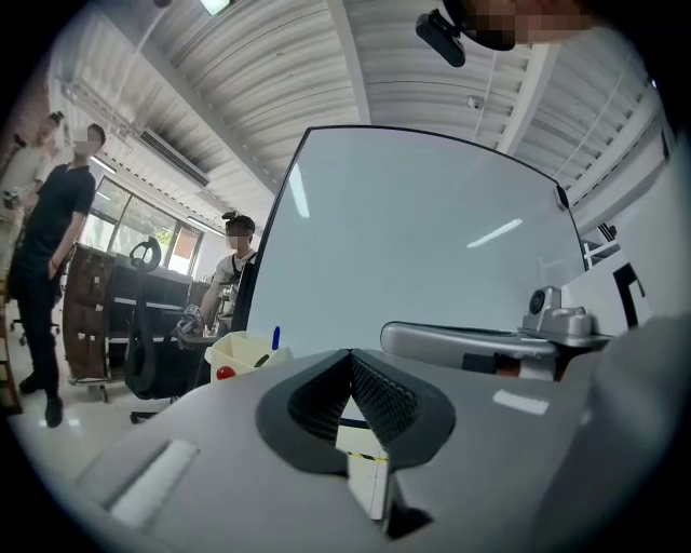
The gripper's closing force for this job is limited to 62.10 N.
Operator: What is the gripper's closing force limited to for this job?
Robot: The closing force is limited to 62.10 N.
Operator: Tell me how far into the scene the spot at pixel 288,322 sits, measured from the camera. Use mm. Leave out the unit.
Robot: 343
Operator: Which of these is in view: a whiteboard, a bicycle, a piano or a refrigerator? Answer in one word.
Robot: Whiteboard
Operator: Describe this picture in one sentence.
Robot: A fisheye view past a dark, textured gripper shows a large whiteboard in a bright room with a white ribbed ceiling, with a few people standing around and a cream container holding a few small items.
